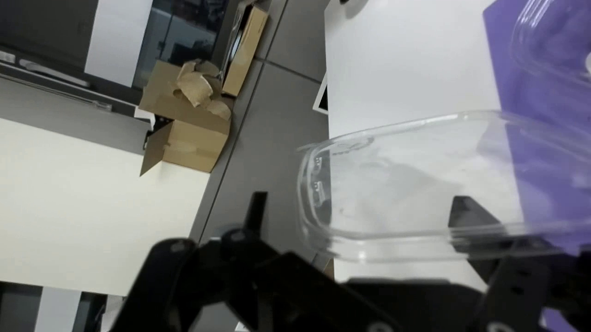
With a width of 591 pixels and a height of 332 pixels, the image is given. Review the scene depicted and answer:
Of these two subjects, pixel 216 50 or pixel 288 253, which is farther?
pixel 216 50

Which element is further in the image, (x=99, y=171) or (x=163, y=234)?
(x=163, y=234)

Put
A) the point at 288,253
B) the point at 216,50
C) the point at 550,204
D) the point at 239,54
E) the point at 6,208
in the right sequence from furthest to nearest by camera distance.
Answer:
1. the point at 216,50
2. the point at 6,208
3. the point at 239,54
4. the point at 550,204
5. the point at 288,253

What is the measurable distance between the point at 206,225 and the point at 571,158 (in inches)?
55.67

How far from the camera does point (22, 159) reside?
1273mm

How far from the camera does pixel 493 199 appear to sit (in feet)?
0.910

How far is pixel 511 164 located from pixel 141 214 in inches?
56.86

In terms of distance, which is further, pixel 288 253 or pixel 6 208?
pixel 6 208

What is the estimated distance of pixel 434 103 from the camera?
377 millimetres

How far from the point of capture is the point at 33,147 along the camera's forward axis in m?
1.266

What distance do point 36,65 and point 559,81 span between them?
7.147ft

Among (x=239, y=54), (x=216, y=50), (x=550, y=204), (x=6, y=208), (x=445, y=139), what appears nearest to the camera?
(x=550, y=204)

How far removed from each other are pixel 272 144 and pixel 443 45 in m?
1.040

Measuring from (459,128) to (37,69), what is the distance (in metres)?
2.096

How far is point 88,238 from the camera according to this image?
4.700 ft

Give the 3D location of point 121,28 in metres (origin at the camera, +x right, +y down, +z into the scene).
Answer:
(-0.946, -0.750, 1.824)

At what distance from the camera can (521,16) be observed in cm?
30.2

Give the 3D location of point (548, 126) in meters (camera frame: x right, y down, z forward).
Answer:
(0.189, -0.031, 0.255)

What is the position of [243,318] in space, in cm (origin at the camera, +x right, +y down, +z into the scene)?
(-1.7, 4.8, 10.8)

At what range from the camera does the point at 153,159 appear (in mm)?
1291

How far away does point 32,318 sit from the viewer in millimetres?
2011

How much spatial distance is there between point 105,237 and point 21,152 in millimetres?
450

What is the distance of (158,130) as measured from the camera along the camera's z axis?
119.4cm
